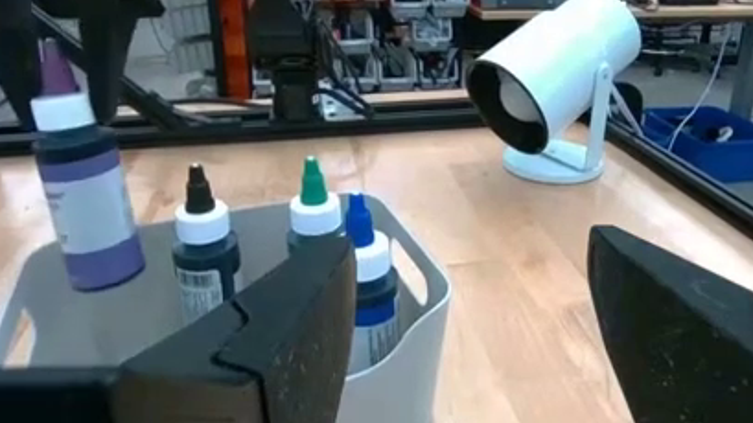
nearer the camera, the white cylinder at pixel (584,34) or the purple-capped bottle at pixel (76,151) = the purple-capped bottle
